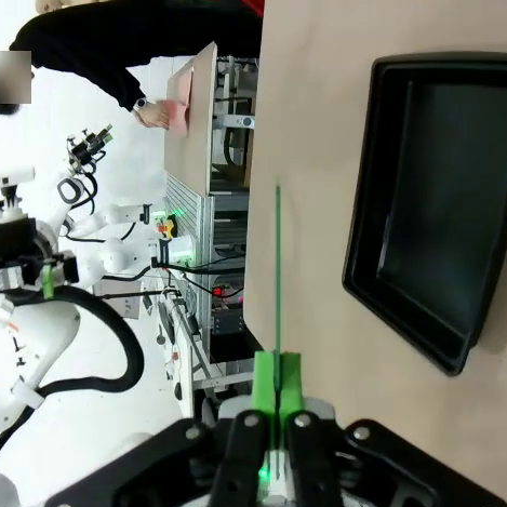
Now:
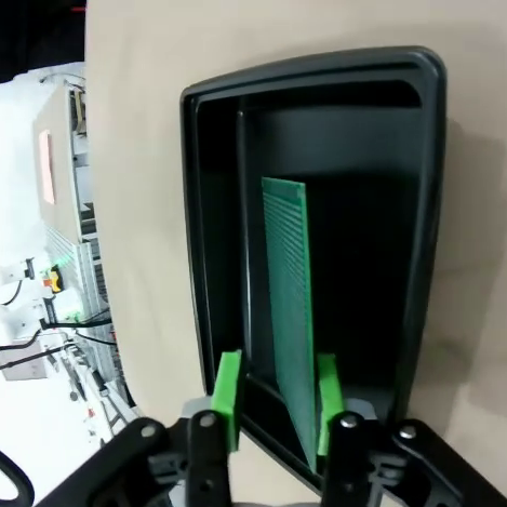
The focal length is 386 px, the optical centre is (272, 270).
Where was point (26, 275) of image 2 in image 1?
[141, 218]
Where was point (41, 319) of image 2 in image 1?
[153, 257]
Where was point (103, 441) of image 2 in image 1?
[179, 387]
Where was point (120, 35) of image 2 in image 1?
[304, 13]
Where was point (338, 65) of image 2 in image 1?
[480, 59]
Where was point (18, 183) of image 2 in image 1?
[146, 134]
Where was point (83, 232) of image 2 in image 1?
[210, 188]
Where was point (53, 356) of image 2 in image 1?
[150, 298]
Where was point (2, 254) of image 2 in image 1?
[118, 198]
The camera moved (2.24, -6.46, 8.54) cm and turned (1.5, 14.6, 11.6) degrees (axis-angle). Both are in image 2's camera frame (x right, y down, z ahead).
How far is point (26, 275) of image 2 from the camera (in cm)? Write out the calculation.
Same point in image 1: (141, 218)
Lens distortion: too large to triangulate
Depth by eye ≈ 192.6 cm
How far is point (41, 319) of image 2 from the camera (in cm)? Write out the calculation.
Same point in image 1: (153, 257)
Lens distortion: too large to triangulate
Depth by eye ≈ 130.9 cm
